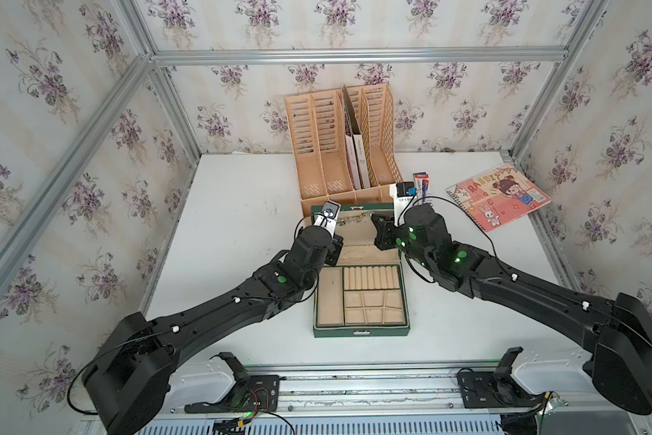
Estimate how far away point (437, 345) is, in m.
0.82
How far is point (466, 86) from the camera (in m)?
1.08
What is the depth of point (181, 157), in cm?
117.4
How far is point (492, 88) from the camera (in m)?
1.09
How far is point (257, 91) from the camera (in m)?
1.09
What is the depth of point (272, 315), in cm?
58.6
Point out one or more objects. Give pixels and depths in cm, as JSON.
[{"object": "pink cartoon spiral notebook", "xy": [497, 197], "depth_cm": 110.3}, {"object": "books in file organizer", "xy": [357, 142], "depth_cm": 86.8}]
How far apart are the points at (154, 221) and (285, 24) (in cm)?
69.7
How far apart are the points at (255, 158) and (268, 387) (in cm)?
76.0
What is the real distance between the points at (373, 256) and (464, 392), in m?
0.36
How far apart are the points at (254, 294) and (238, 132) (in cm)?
78.6
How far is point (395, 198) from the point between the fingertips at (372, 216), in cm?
10.9
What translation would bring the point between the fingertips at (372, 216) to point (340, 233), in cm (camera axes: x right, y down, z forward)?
-7.6, 5.0, 7.3
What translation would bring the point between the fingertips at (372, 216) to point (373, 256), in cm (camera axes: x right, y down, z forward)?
1.2, 11.9, 11.3
